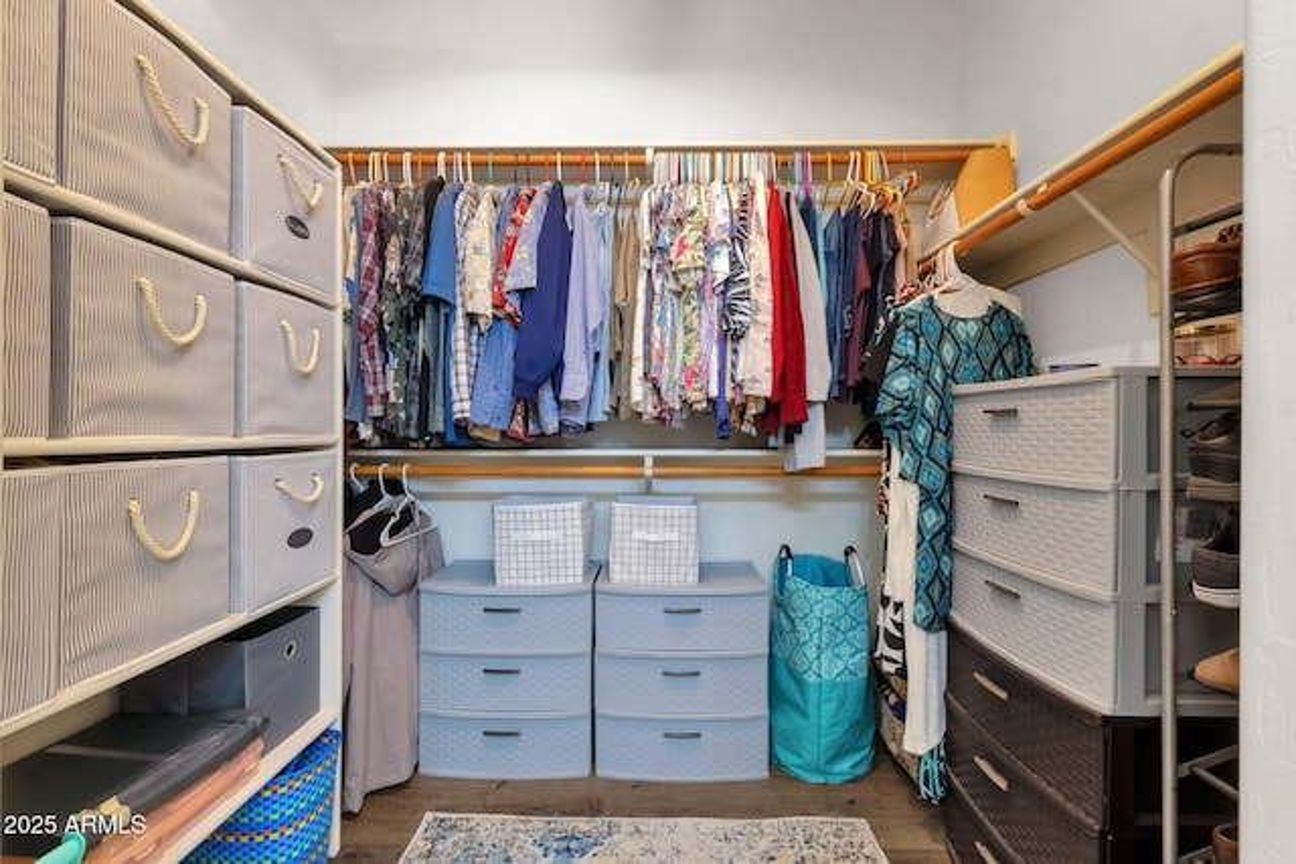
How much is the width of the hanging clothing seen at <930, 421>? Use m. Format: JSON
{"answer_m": 0.41}
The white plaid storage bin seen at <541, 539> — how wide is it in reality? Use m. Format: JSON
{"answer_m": 0.30}
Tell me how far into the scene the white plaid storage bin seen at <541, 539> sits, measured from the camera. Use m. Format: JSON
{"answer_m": 2.13}
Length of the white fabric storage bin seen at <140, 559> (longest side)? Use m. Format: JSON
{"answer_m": 0.42}
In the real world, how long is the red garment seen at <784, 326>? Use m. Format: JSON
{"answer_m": 0.69}
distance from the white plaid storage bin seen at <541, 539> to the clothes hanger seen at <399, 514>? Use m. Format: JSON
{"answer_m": 0.44}
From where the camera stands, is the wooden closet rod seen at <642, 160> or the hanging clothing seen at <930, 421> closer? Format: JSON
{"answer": "hanging clothing"}
